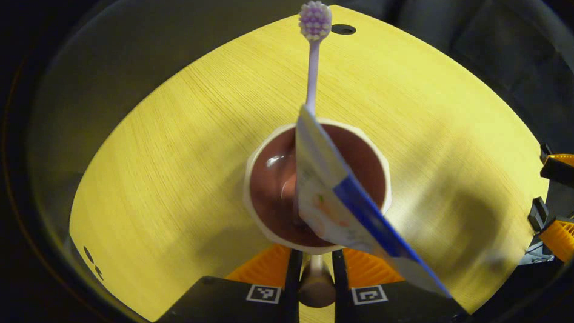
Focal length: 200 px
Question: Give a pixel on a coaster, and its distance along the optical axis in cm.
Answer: No coaster in this image

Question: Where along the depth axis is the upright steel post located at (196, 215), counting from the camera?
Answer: Upright steel post not found

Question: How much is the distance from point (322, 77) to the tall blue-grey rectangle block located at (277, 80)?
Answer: Not in view

